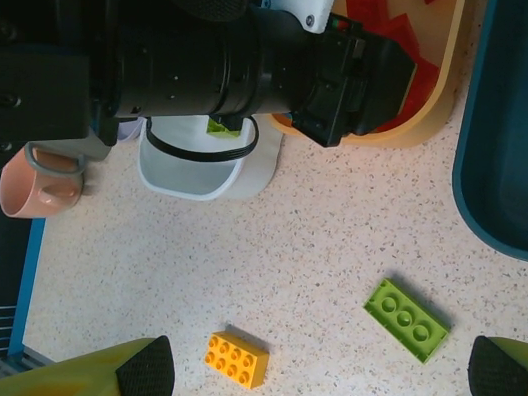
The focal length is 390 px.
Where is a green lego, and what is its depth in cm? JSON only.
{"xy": [418, 331], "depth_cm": 29.8}
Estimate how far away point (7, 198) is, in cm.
59.1
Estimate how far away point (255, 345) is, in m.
0.388
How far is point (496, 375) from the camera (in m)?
0.080
